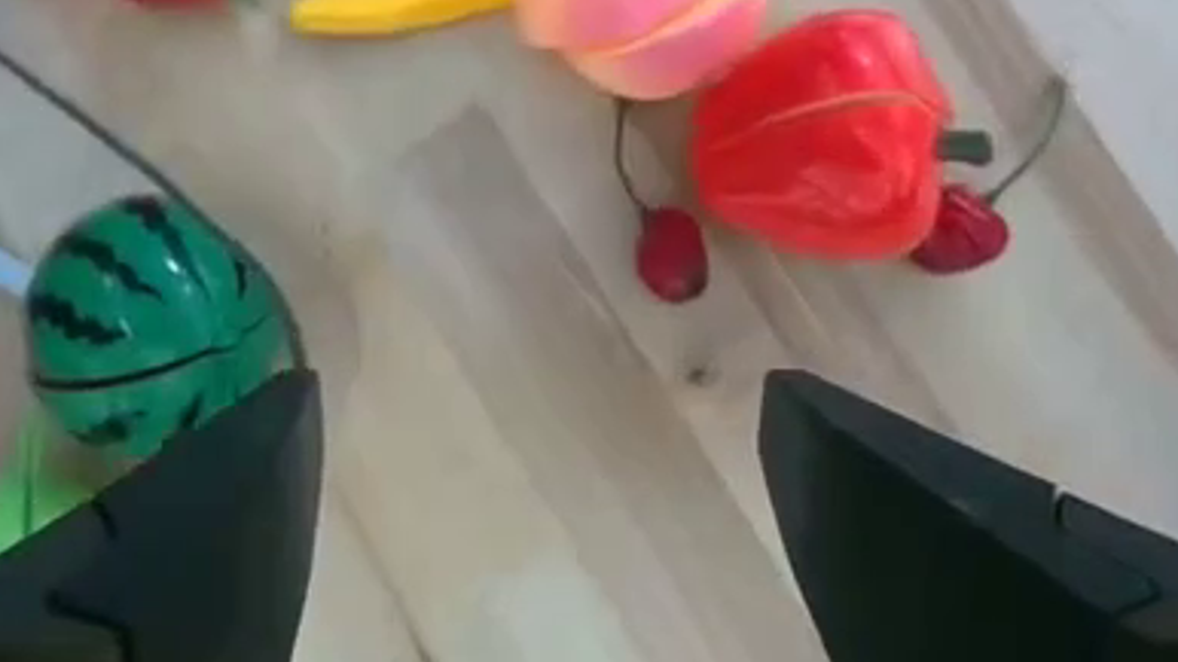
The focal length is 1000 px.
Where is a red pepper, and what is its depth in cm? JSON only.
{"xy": [822, 144], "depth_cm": 21.8}
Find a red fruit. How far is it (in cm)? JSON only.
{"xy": [672, 260], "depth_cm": 25.2}
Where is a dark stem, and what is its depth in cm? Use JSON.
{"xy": [1060, 83], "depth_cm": 26.0}
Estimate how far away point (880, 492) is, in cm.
8.3
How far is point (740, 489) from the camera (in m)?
0.265
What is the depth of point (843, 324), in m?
0.264
